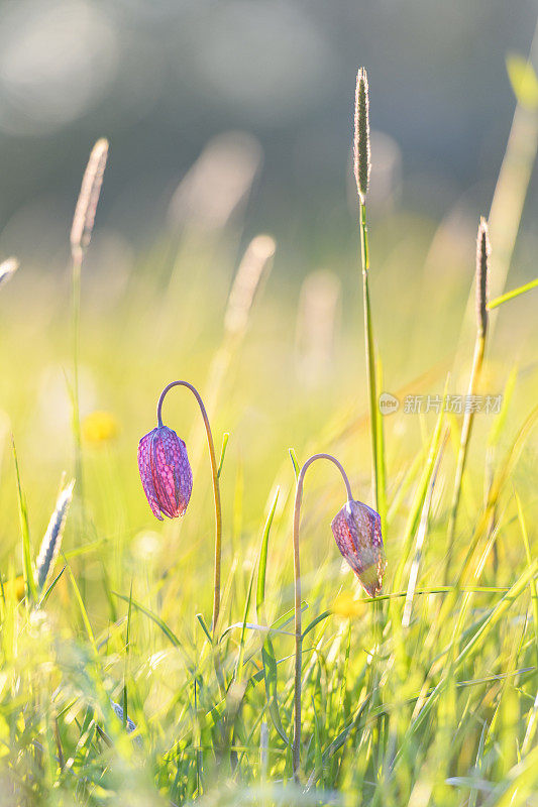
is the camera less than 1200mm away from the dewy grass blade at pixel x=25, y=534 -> Yep.
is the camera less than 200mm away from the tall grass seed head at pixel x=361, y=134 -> Nope.
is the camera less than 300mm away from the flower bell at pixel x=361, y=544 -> Nope.
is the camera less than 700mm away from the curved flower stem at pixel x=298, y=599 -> Yep.
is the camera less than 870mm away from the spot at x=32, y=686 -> Yep.
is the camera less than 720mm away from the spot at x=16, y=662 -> Yep.
